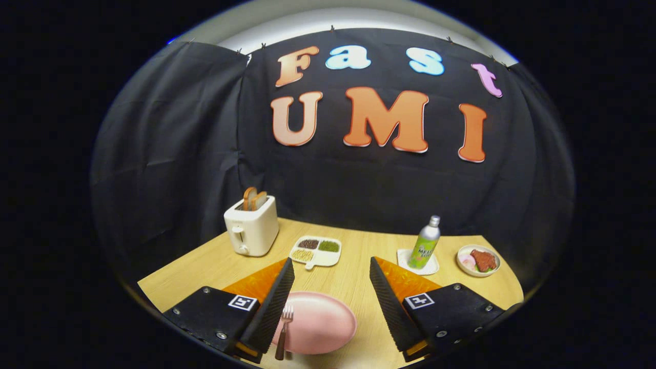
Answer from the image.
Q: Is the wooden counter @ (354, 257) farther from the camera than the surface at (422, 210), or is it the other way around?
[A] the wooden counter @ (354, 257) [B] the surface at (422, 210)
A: [B] the surface at (422, 210)
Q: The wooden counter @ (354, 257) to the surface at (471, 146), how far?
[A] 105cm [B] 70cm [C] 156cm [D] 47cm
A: [B] 70cm
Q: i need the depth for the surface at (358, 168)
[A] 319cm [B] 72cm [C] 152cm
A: [B] 72cm
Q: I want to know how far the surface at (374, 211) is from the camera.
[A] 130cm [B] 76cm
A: [B] 76cm
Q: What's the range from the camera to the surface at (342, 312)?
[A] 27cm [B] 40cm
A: [A] 27cm
